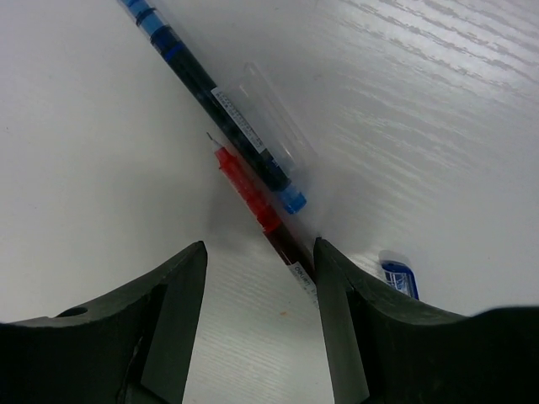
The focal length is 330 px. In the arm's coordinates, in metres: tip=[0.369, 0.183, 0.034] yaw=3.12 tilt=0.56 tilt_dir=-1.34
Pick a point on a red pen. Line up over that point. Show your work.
Red pen: pixel (278, 235)
Where the gripper would land: (261, 243)
Gap right in the image ≈ 0.009 m
Gap up in the image ≈ 0.008 m
Image right, in the arm's axes = (cos(yaw), sin(yaw)) = (cos(3.12), sin(3.12)) = (-1.000, 0.022)
Image up, in the arm's axes = (-sin(yaw), cos(yaw)) = (-0.022, -1.000)
Move = gap right * image right + gap up * image up = 0.009 * (-1.000, 0.022) + 0.008 * (-0.022, -1.000) = (-0.009, -0.008) m
New position = tip + move = (0.369, 0.183) + (-0.009, -0.008) = (0.360, 0.175) m
Distance to move = sqrt((-0.009)^2 + (-0.008)^2) = 0.012 m
Lined up before the move (within 0.02 m)? 0.012 < 0.02, so yes
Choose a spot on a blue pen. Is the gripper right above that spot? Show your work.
Blue pen: pixel (165, 41)
Where the gripper would land: (261, 243)
Gap right in the image ≈ -0.031 m
Gap up in the image ≈ 0.084 m
Image right, in the arm's axes = (cos(yaw), sin(yaw)) = (cos(3.12), sin(3.12)) = (-1.000, 0.022)
Image up, in the arm's axes = (-sin(yaw), cos(yaw)) = (-0.022, -1.000)
Move = gap right * image right + gap up * image up = -0.031 * (-1.000, 0.022) + 0.084 * (-0.022, -1.000) = (0.029, -0.085) m
New position = tip + move = (0.369, 0.183) + (0.029, -0.085) = (0.398, 0.098) m
Distance to move = sqrt(0.029^2 + (-0.085)^2) = 0.090 m
Lined up (within 0.02 m)? 0.090 >= 0.02, so no
